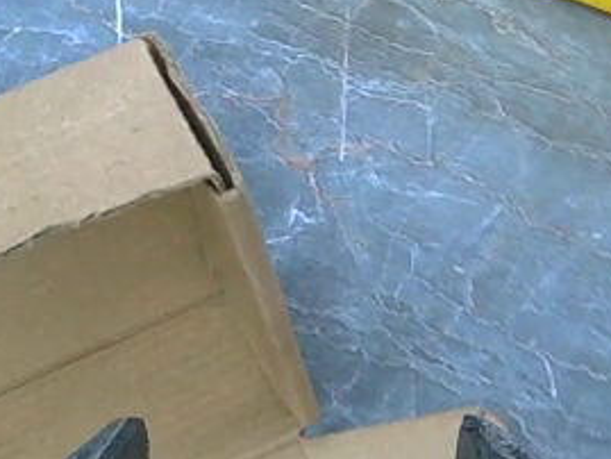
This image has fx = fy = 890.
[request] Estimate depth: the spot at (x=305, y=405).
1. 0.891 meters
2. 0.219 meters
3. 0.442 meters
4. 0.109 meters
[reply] 2
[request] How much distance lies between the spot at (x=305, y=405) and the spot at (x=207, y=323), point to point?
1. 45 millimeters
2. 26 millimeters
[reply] 1
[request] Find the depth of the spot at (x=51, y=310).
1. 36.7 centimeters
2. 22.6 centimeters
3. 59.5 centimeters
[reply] 2
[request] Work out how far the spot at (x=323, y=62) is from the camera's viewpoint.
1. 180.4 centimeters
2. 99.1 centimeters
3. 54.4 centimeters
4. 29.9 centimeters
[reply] 4
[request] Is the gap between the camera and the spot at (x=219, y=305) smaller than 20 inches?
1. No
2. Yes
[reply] 2
